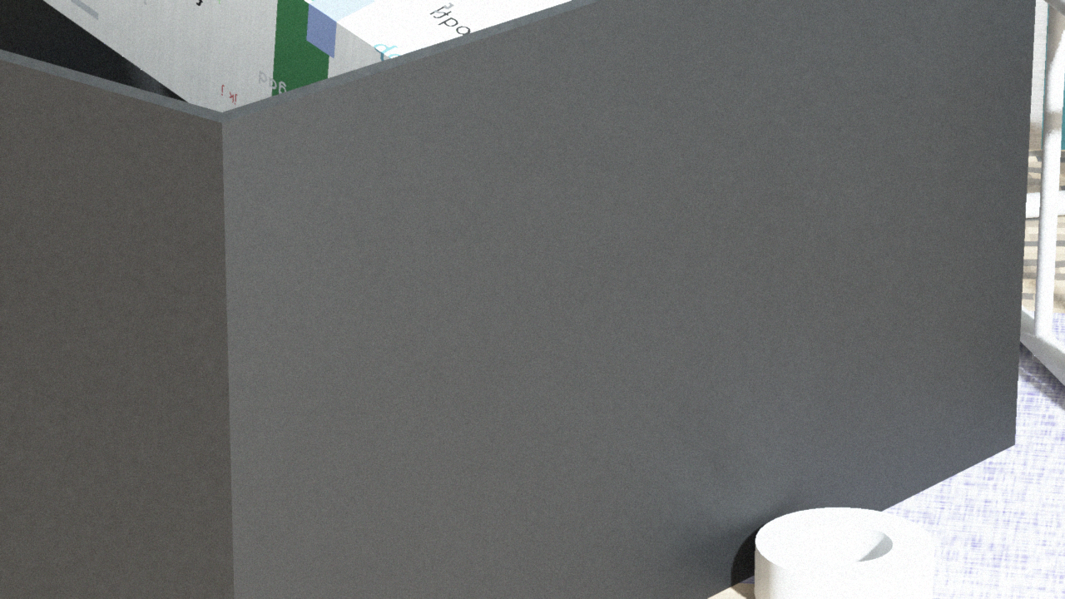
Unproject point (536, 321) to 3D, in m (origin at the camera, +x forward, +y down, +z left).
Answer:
(1.254, 0.007, -0.001)

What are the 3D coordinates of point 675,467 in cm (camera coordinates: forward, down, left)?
(132.8, 5.5, -4.7)

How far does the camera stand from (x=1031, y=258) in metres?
1.677

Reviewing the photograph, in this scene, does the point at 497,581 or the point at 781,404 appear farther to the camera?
the point at 781,404

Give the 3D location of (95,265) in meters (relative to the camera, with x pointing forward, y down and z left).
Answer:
(1.179, -0.010, 0.127)

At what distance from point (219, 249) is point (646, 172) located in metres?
0.187

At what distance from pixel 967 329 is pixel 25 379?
38.2 cm

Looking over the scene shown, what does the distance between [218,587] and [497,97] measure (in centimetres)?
16.8

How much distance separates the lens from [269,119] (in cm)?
114.1

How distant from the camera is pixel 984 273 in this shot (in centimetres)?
144.4

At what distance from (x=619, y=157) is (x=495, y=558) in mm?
131

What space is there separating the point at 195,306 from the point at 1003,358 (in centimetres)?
41.0

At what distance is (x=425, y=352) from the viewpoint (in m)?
1.217

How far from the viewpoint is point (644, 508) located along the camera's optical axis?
1320 millimetres

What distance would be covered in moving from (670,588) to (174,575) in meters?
0.212

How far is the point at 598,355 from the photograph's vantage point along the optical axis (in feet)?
4.208

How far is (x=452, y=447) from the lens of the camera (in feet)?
4.059

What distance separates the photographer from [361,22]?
1.225 meters

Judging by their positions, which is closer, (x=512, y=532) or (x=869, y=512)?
(x=512, y=532)

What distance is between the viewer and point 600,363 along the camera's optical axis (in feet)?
4.213
